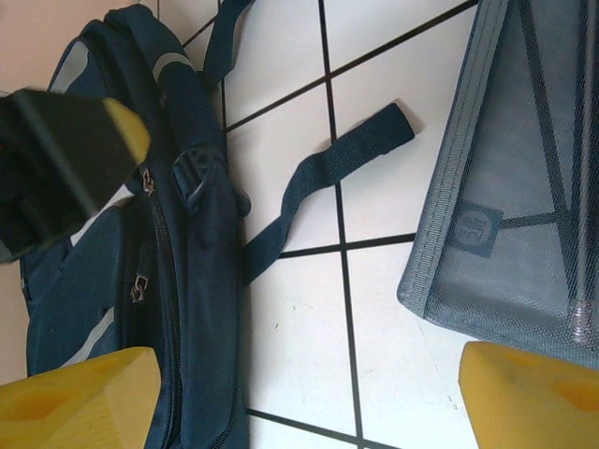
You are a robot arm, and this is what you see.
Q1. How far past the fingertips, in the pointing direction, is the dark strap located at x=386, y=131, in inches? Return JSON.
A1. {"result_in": 4.6}

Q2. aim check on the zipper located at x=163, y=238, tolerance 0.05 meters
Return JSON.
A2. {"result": false}

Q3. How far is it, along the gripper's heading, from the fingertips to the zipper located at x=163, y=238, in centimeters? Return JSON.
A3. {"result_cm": 14.0}

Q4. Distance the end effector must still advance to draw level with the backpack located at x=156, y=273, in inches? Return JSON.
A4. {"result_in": 5.4}

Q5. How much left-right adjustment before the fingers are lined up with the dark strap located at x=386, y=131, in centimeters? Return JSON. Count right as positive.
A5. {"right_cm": 4.0}

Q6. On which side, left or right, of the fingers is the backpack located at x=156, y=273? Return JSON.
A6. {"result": "left"}

